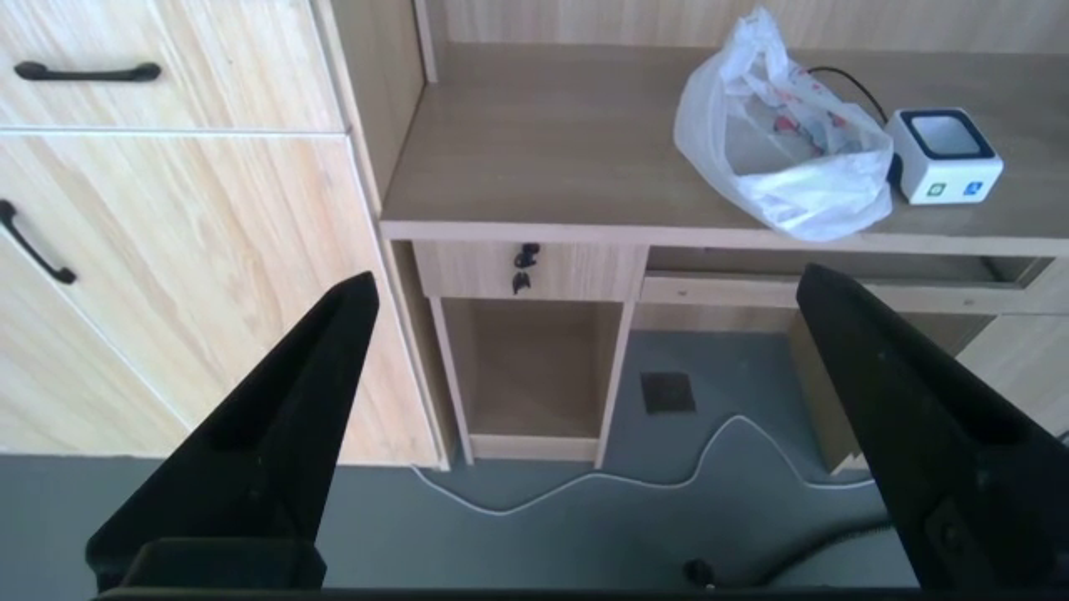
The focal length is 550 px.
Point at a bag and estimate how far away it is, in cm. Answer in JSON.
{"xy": [785, 147], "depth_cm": 74.0}
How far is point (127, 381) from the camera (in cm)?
86.5
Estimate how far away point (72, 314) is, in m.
0.747
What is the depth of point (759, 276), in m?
0.720
